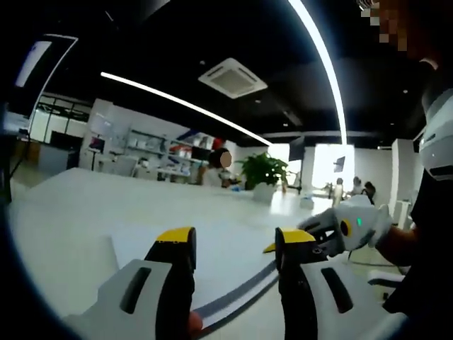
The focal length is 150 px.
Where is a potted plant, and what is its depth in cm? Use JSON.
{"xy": [264, 170], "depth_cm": 90.7}
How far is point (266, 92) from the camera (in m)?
2.994
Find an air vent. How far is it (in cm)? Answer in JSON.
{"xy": [232, 77], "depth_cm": 223.9}
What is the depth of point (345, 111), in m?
2.918
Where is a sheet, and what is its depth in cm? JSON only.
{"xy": [233, 294], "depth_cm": 11.7}
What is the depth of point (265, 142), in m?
6.154
